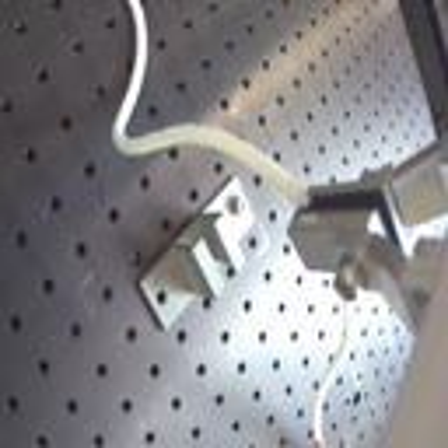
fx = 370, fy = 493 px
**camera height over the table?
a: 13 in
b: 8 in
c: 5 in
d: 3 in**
b: 8 in

